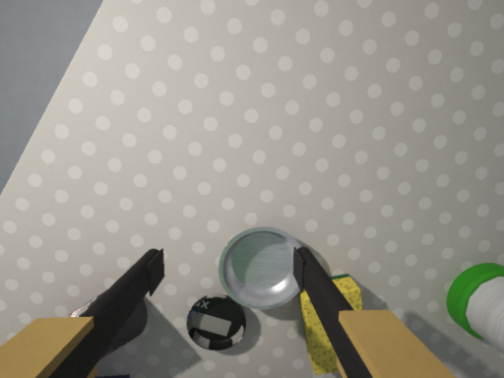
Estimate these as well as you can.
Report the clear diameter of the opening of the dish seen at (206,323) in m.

~0.067 m

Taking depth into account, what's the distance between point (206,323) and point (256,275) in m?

~0.086 m

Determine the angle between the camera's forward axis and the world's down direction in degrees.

~9 deg

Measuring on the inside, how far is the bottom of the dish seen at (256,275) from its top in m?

~0.018 m

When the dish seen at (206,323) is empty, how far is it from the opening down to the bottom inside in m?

~0.010 m

